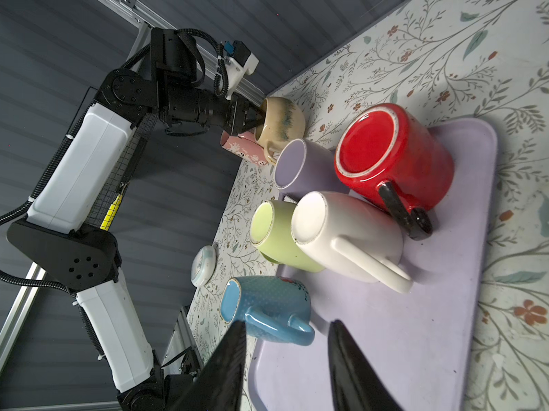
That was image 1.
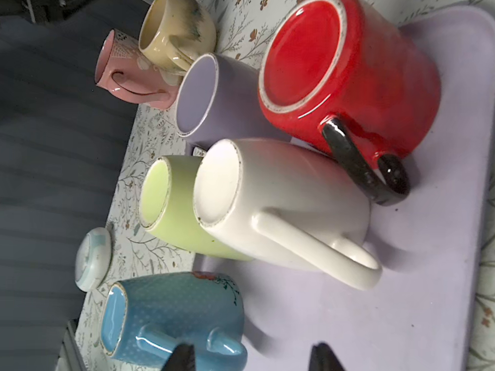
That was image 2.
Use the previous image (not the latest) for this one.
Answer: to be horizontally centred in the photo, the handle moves left.
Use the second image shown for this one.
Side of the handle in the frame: right.
